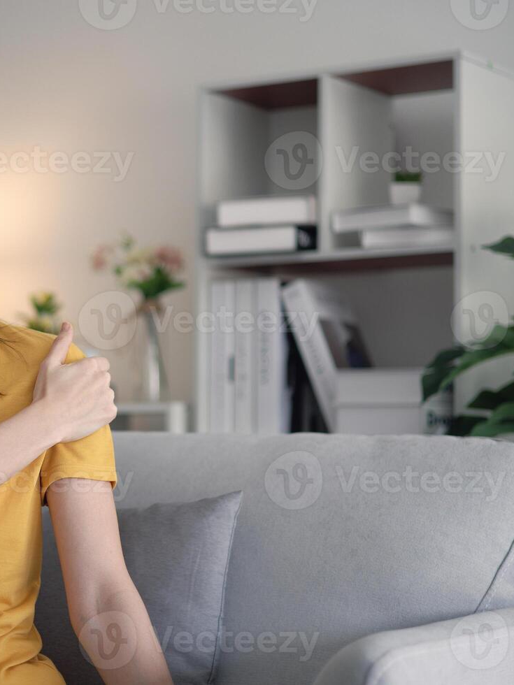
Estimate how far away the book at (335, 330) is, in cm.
276.6
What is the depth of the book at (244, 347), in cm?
273.0
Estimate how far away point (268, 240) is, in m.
2.656
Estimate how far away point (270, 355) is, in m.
2.699
